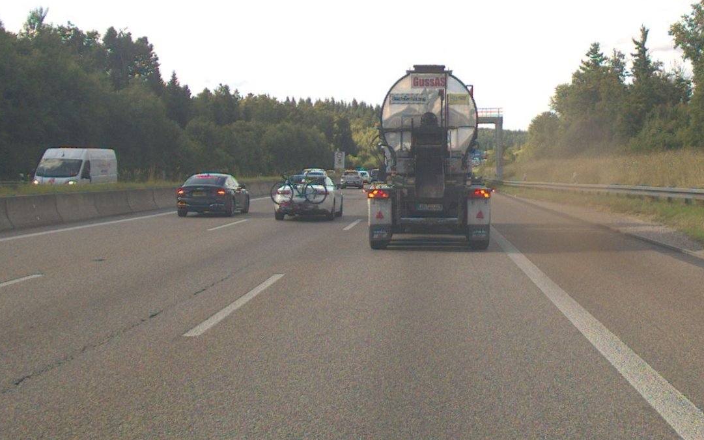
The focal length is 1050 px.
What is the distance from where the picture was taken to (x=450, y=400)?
714 cm

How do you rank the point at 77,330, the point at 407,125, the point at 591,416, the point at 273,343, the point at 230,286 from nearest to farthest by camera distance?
the point at 591,416 → the point at 273,343 → the point at 77,330 → the point at 230,286 → the point at 407,125

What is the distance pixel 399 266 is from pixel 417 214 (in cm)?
651

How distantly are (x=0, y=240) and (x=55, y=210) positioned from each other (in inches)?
277

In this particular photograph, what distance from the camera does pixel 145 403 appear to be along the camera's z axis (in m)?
7.11

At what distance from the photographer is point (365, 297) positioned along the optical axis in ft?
42.6

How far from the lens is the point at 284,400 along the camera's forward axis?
23.7ft

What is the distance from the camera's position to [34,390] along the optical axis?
7758mm

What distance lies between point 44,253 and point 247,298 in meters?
8.42

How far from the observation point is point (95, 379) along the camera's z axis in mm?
8063

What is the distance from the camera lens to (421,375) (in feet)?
26.7

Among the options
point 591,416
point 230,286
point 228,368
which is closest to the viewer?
point 591,416

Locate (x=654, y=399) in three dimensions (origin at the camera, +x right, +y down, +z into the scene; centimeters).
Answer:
(206, 117, 705)

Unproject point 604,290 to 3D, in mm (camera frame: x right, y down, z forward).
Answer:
(3290, 890, 13571)

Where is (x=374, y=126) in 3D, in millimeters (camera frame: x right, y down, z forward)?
(452, -1763, 20885)

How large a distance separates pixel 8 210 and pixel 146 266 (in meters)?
11.4

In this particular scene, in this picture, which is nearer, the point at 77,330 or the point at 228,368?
the point at 228,368

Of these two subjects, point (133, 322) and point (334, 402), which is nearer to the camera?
point (334, 402)

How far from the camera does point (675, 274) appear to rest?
15697mm

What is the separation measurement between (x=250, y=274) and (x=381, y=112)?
6103 mm

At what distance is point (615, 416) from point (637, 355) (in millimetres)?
2350

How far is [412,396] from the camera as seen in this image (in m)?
7.22
